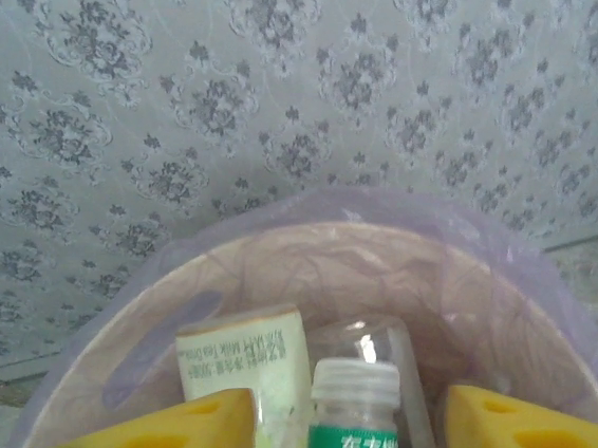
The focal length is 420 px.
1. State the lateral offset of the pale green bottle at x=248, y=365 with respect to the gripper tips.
4.6 centimeters left
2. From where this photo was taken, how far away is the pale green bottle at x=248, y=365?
~19.0 centimeters
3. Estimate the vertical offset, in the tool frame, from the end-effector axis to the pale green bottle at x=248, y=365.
5.6 centimeters down
